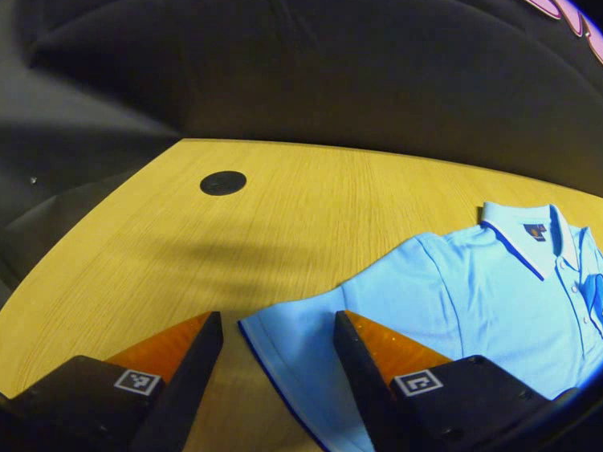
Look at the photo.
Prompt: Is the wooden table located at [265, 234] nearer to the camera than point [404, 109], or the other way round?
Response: the wooden table located at [265, 234]

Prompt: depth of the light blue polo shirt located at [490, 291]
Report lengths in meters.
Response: around 0.16 meters

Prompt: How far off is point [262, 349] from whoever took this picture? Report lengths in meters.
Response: around 0.14 meters

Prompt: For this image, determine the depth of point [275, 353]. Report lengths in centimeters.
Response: around 14 centimeters

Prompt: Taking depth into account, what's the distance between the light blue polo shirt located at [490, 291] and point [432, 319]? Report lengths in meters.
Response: around 0.07 meters

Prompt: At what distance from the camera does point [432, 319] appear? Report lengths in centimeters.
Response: around 15 centimeters

